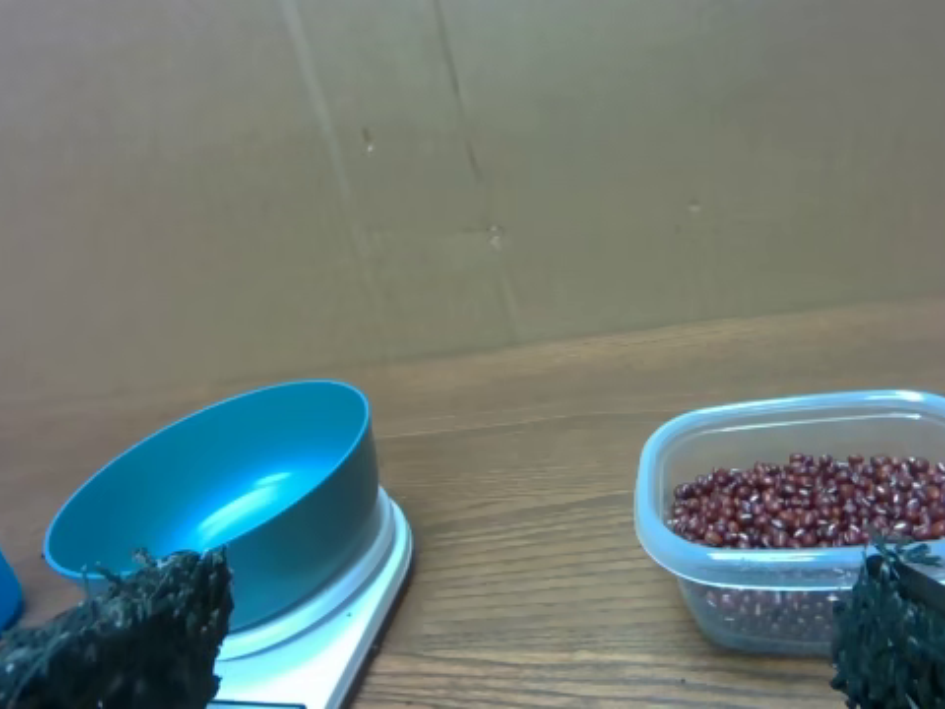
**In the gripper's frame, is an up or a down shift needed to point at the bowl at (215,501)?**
down

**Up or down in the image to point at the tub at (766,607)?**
down

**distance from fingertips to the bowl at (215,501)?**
approx. 0.380 meters

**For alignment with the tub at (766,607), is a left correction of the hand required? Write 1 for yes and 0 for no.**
0

